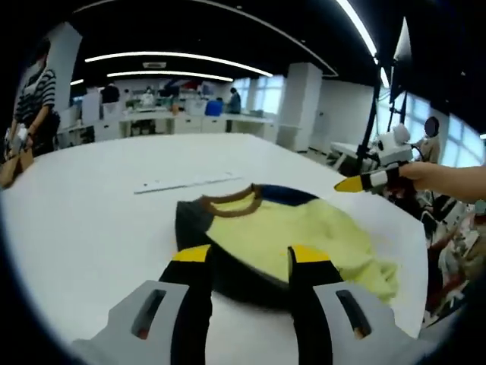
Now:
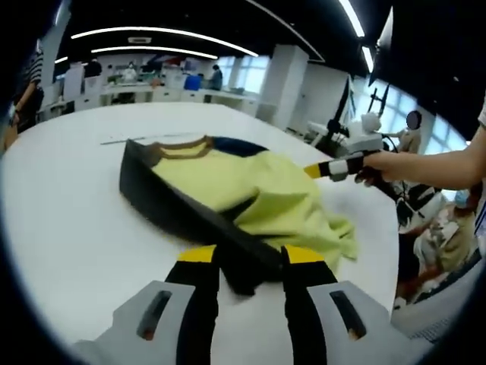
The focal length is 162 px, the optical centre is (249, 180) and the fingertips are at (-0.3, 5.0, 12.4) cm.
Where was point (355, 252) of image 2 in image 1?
[396, 288]
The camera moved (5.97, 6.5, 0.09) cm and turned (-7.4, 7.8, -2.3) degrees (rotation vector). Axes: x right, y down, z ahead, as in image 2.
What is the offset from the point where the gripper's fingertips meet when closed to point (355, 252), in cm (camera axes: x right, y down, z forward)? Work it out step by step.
Same point in image 1: (396, 288)
Lens distortion: too large to triangulate
Depth ≈ 18.7 cm
Right of the camera ≈ 16.1 cm
Down from the camera ≈ 10.8 cm
Offset = (right, down, depth) - fingertips = (16.1, 10.8, 18.7) - (-0.3, 5.0, 12.4) = (16.4, 5.8, 6.3) cm
Would the fingertips close on that exact spot? no
